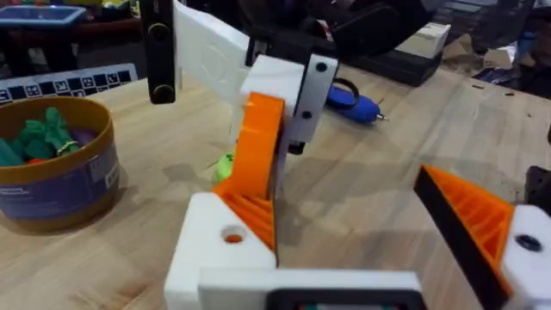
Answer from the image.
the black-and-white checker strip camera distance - 1395 mm.
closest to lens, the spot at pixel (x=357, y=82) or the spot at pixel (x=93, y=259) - The spot at pixel (x=93, y=259).
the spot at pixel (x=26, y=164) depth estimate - 330 mm.
